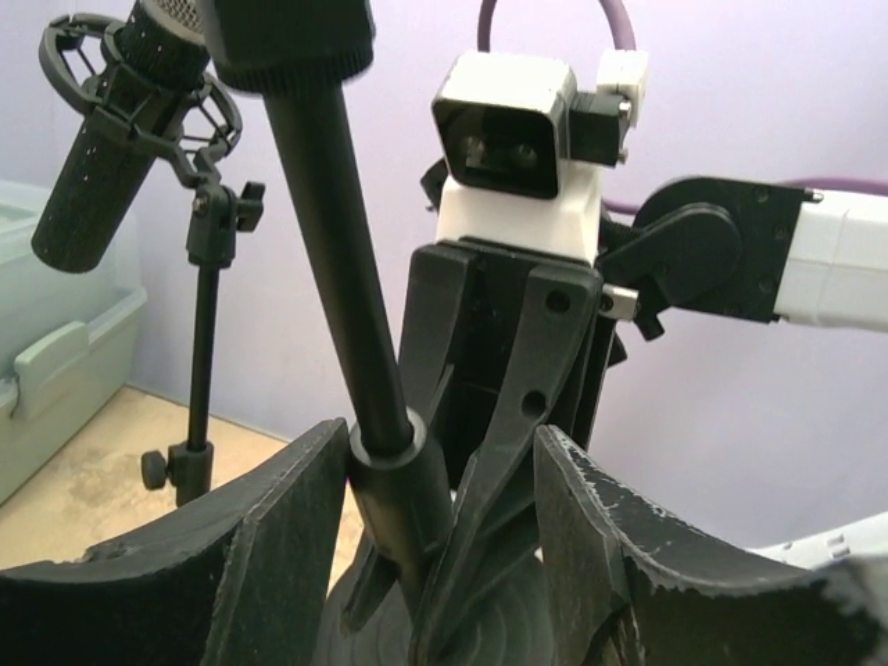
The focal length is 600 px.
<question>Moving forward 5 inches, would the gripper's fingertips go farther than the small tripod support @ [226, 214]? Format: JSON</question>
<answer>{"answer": false}</answer>
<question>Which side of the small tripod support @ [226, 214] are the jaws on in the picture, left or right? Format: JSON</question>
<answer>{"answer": "right"}</answer>
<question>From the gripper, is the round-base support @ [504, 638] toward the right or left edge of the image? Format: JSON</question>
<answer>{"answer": "right"}</answer>
